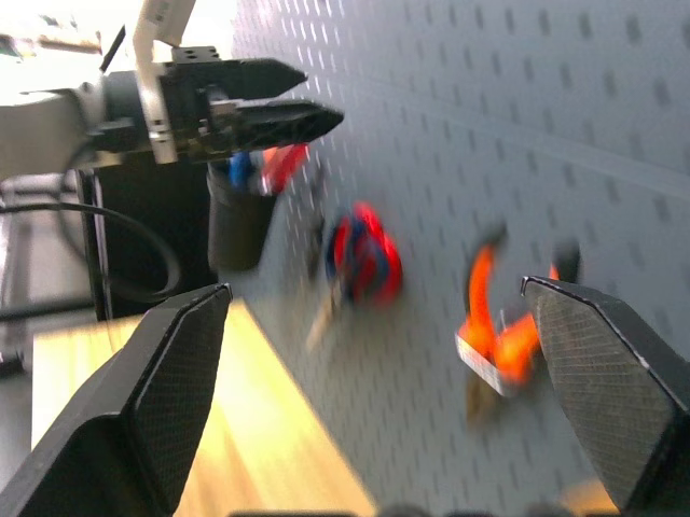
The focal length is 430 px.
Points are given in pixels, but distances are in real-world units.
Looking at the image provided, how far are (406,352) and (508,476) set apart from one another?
0.113 m

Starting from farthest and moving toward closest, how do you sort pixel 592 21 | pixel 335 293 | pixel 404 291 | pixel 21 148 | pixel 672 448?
1. pixel 335 293
2. pixel 404 291
3. pixel 21 148
4. pixel 592 21
5. pixel 672 448

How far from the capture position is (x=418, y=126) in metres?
0.307

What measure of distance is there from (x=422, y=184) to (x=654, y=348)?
0.249 m

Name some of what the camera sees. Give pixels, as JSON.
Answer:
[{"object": "black cup", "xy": [239, 221]}, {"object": "red handle", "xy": [283, 164]}]

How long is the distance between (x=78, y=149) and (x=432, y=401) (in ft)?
1.000

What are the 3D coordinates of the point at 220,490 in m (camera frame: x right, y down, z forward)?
(-0.116, 0.227, 0.411)

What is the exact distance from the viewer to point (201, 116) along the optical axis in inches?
10.59

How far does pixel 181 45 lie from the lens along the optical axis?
0.911 feet

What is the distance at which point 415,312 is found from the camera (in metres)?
0.333

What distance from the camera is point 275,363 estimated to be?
0.581 m

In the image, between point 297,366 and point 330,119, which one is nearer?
point 330,119

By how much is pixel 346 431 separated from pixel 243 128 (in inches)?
13.33

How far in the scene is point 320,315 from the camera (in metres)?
0.467

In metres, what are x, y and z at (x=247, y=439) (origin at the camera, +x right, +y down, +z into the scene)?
(-0.101, 0.201, 0.466)

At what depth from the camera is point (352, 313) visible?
1.354ft

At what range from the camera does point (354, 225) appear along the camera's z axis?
0.369 meters

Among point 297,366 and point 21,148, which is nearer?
point 21,148
